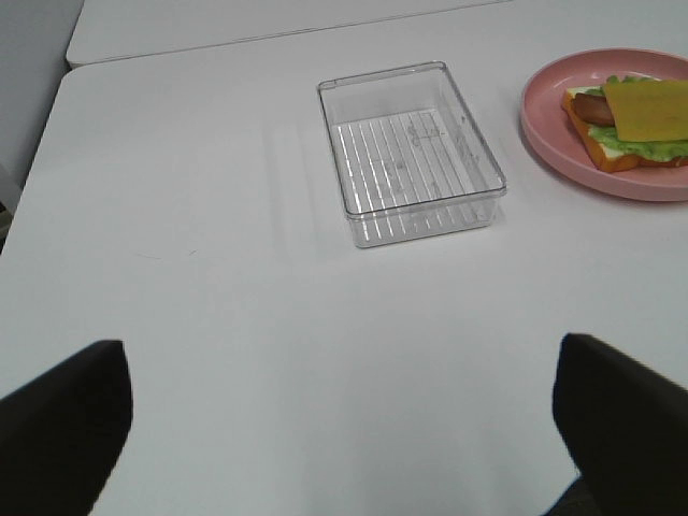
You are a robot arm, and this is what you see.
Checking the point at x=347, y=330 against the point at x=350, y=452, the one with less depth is the point at x=350, y=452.
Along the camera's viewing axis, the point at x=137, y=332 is 42.0 centimetres out.
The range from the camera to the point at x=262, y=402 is 37.4 centimetres.
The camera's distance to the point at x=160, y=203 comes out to 51.1 centimetres.
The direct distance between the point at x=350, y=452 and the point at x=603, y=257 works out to 25.4 centimetres.
